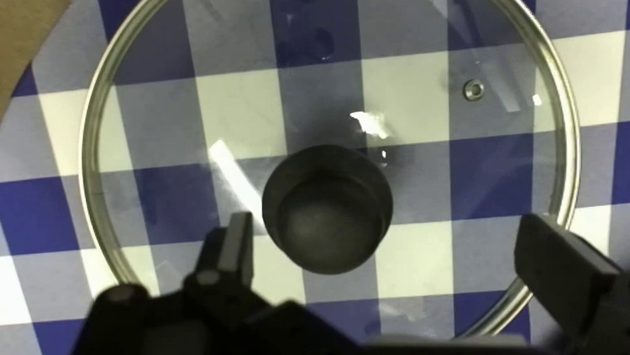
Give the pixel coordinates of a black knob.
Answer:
(328, 213)

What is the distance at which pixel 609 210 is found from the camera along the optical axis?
0.815ft

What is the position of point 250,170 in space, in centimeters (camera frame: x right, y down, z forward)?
(-3.3, -0.3, 24.4)

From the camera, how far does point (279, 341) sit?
8.9 centimetres

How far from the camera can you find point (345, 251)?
0.622 feet

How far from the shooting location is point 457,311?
26.3 centimetres

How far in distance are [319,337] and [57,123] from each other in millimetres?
207

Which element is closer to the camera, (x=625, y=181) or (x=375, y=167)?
(x=375, y=167)

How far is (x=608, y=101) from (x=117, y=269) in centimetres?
26.2

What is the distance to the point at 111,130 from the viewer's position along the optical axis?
0.238 m

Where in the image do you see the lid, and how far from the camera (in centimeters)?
[324,23], 22.2 centimeters

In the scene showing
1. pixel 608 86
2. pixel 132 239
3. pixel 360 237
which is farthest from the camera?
pixel 132 239

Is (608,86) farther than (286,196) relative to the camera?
Yes

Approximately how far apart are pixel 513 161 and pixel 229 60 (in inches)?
5.75

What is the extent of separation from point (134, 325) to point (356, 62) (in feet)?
0.542

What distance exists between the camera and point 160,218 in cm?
25.3

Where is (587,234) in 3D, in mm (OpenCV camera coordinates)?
(138, 29, 252)

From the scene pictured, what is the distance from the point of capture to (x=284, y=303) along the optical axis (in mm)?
101

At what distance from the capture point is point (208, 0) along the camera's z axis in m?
0.219
